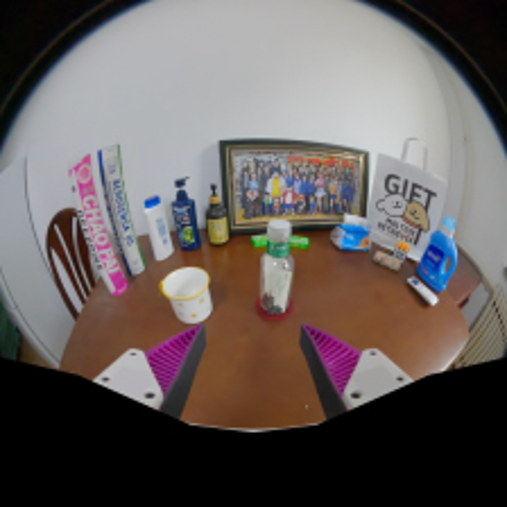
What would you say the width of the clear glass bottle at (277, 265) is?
I'd put it at 0.055 m.
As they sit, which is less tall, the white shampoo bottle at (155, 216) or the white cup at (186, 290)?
The white cup is less tall.
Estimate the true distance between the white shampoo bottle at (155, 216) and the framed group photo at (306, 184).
Roughly 0.532 m.
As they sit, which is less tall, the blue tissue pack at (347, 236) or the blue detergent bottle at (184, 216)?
The blue tissue pack is less tall.
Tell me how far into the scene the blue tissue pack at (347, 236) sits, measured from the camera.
That's 0.613 m.
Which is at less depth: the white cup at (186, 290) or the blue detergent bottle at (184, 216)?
Pretty sure it's the white cup.
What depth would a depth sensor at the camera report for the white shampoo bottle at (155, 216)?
About 0.521 m from the camera.
